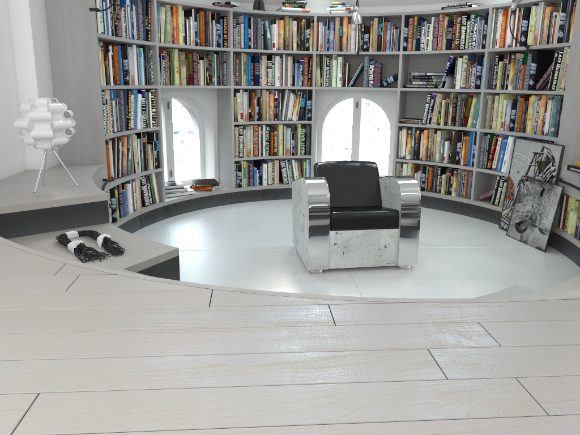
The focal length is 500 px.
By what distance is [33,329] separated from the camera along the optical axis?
129 cm

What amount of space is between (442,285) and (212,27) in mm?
3428

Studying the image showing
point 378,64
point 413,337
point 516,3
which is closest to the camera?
point 413,337

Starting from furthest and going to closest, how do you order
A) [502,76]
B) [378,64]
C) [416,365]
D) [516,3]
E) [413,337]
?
[378,64] → [502,76] → [516,3] → [413,337] → [416,365]

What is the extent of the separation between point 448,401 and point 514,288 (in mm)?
2146

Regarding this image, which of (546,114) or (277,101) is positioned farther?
(277,101)

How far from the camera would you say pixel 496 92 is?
4759 mm

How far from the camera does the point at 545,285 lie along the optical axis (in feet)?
11.2

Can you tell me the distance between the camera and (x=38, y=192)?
112 inches

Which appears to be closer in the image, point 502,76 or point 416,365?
point 416,365

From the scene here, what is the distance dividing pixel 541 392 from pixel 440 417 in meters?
0.25

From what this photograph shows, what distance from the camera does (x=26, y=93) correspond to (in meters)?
3.47

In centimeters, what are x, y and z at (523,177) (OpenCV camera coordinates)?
(206, -22, 443)

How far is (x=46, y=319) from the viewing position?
1347 mm

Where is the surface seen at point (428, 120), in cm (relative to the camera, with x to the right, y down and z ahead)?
(148, -87, 536)

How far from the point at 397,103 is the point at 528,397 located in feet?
15.5

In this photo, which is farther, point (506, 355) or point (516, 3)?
point (516, 3)

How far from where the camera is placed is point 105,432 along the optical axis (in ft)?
3.02

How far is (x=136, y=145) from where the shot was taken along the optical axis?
4.53 m

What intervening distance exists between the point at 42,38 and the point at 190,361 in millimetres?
3230

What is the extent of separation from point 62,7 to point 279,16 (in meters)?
2.50

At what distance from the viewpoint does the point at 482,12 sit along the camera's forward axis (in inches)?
198

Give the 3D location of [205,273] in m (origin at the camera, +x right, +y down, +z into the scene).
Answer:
(-0.60, 0.50, 3.56)
